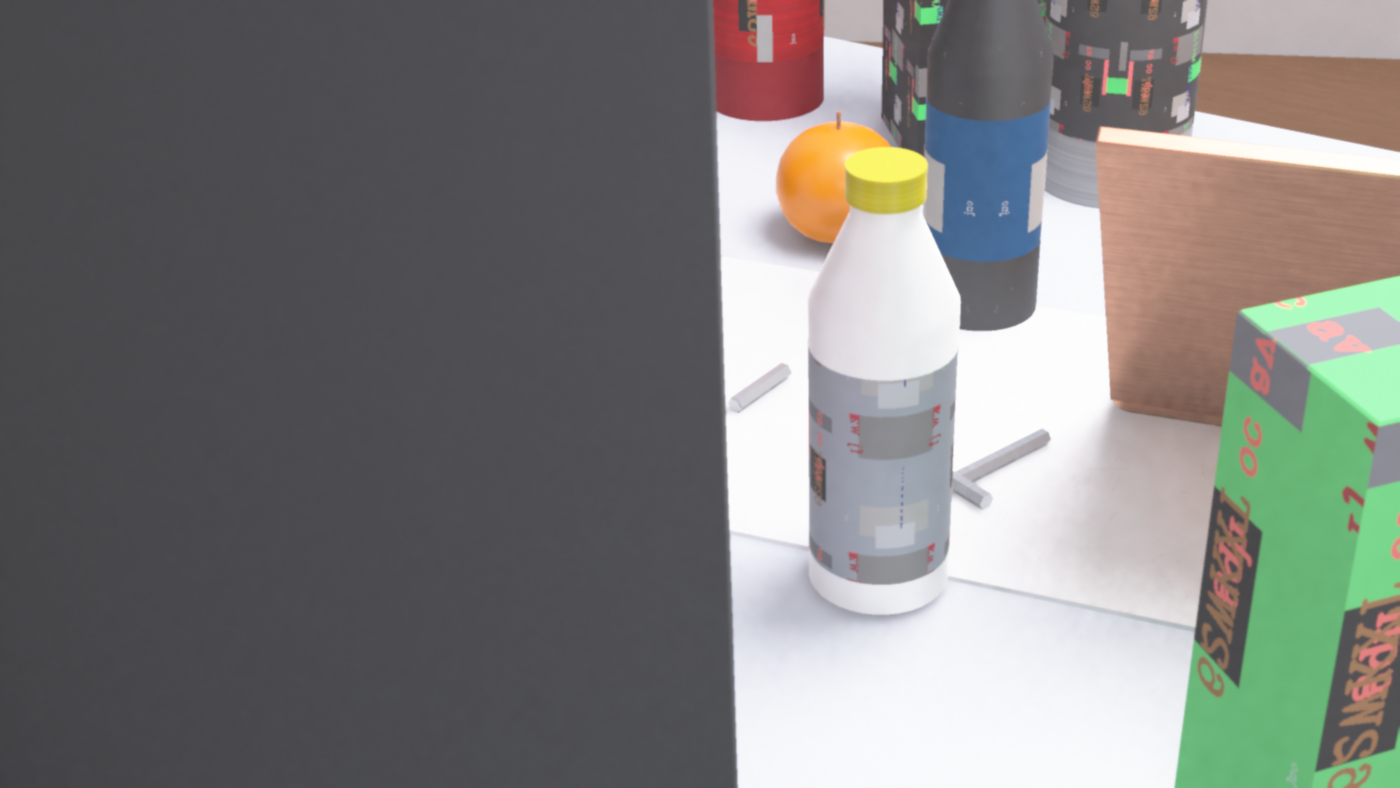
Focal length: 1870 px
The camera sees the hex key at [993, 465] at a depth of 83.5 centimeters.
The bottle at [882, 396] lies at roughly 70.1 centimeters from the camera.
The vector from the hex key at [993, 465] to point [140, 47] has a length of 51.8 centimeters.
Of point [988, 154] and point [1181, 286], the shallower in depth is point [1181, 286].
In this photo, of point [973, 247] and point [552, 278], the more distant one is point [973, 247].
